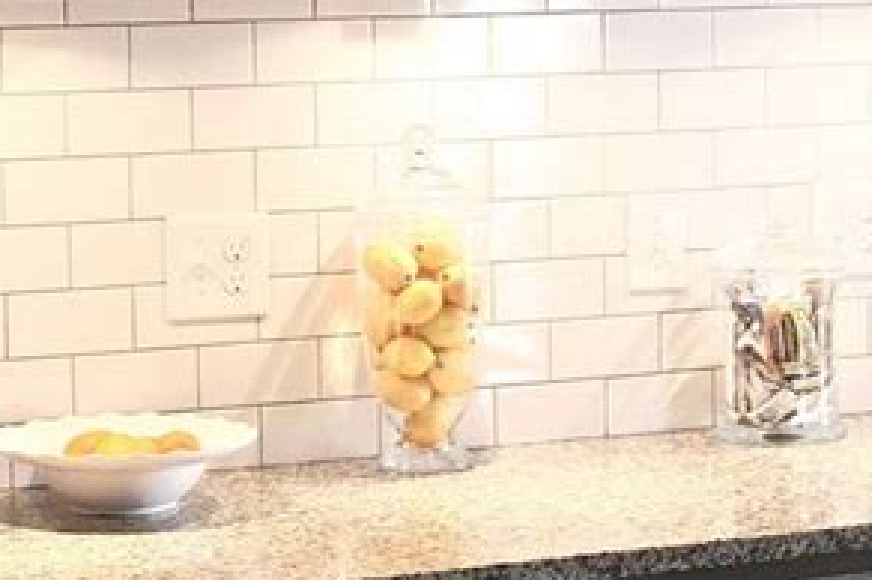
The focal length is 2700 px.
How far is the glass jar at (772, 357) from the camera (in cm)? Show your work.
Endpoints: (775, 249), (774, 443)
Real span ≈ 25.4 cm
Span in the image = √((775 − 774)² + (443 − 249)²) = 194 px
Distance = focal length × real span ÷ span in the image = 2700 × 25.4 ÷ 194 = 353.5 cm
